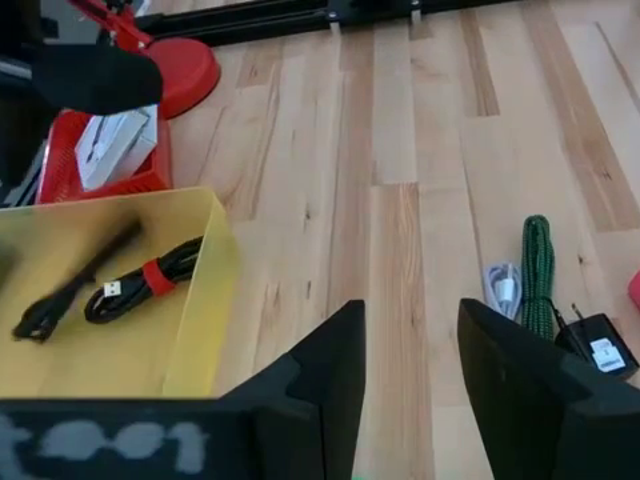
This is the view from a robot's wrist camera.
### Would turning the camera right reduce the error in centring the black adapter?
yes

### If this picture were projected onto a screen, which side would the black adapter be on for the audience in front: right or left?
right

